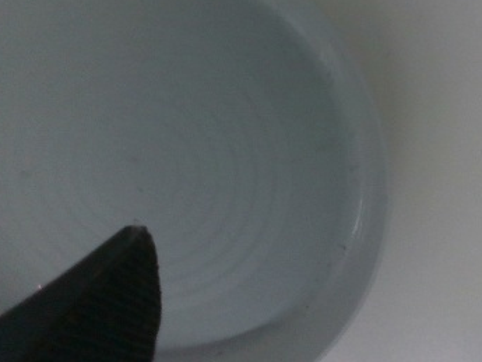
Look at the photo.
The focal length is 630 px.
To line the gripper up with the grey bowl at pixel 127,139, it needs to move 0.077 m left.
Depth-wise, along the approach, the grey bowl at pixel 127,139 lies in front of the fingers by 0.117 m.
